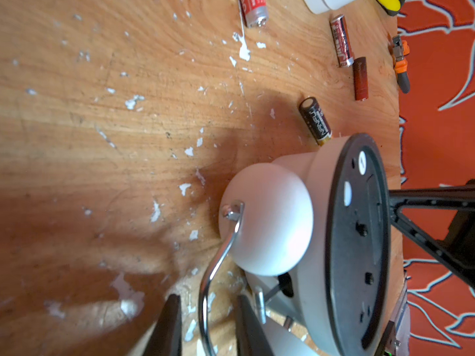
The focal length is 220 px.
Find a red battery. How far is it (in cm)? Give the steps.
Position in the image: (251, 4)
Edge pixels: (242, 9), (266, 4)
Span in the image = sqrt((266 - 242)^2 + (9 - 4)^2) = 25 px
Actual span: about 1.4 cm
Depth = focal length * actual span / span in the image = 220 * 1.4 / 25 = 12.3 cm
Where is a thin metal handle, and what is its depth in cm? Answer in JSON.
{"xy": [232, 211], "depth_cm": 9.8}
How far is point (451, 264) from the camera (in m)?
0.171
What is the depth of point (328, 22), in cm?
23.3
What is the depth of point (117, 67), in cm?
8.7
